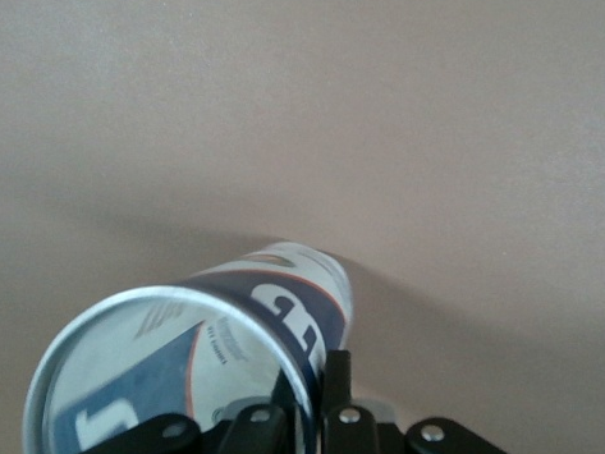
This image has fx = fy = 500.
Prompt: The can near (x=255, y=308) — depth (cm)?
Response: 13.9 cm

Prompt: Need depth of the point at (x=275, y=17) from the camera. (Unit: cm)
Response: 32.7 cm

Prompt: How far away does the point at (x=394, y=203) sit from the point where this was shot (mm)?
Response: 322 mm

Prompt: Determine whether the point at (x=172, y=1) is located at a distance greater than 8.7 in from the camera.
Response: Yes

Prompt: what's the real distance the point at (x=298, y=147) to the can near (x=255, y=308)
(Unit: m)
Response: 0.207 m

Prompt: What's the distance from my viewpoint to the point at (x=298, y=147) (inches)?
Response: 13.1 in

